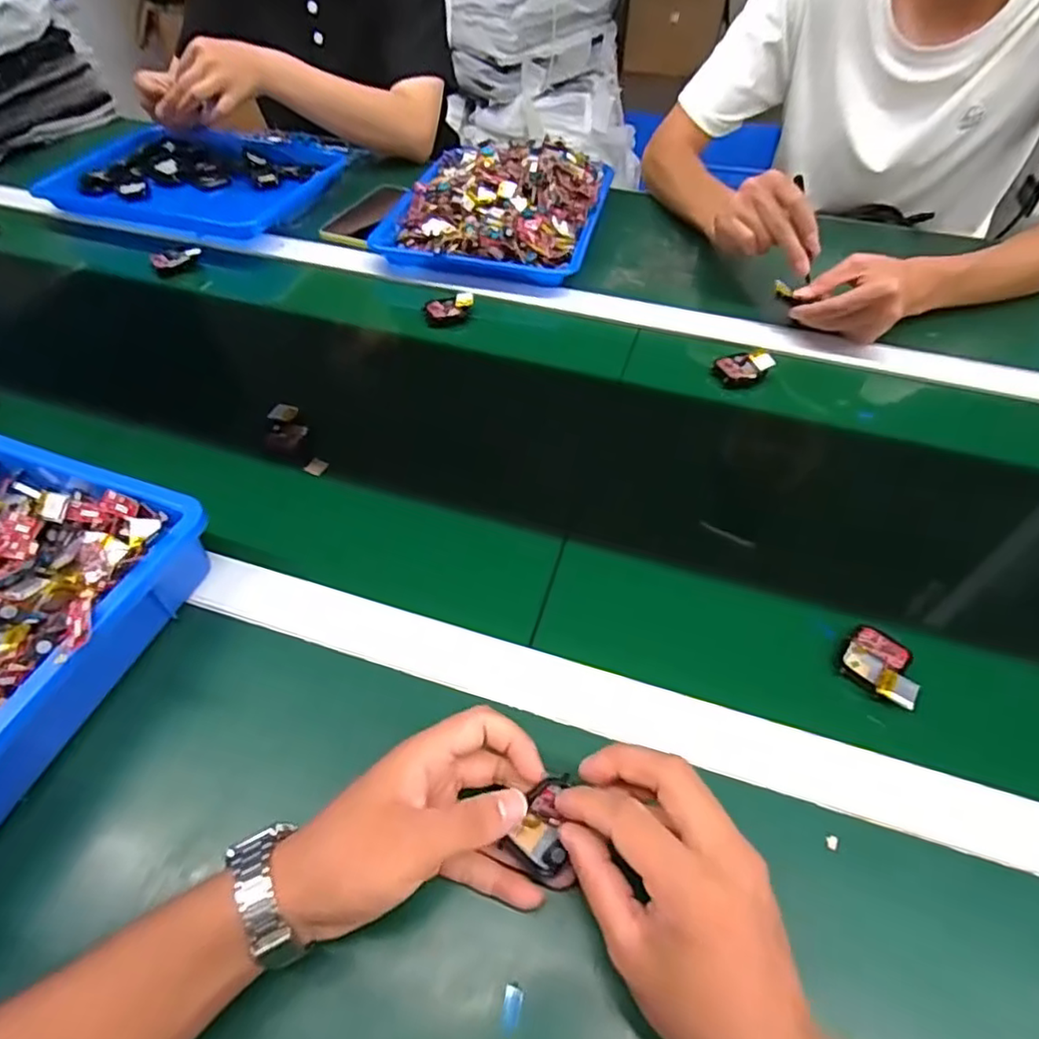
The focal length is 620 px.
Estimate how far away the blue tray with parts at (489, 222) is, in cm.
77.0
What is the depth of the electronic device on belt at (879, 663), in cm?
40.5
